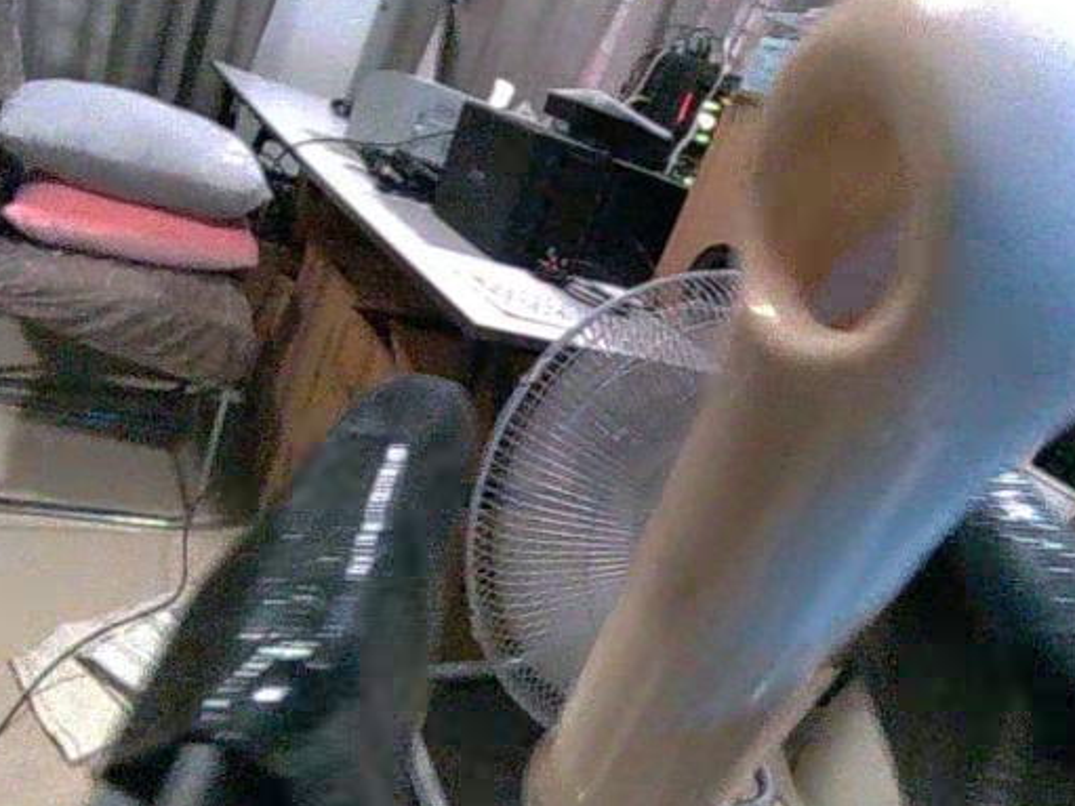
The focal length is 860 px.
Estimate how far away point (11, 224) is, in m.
1.23
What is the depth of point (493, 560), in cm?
73.5
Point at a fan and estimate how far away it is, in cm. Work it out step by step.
Position in the image: (592, 430)
Opposite edges: (491, 663), (658, 281)
Size in pixels = sqrt((658 - 491)^2 + (663 - 281)^2) = 417 px
Real size ≈ 37.1 cm
Depth = focal length * real size / size in pixels = 860 * 37.1 / 417 = 76.5 cm
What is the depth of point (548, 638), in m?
0.75
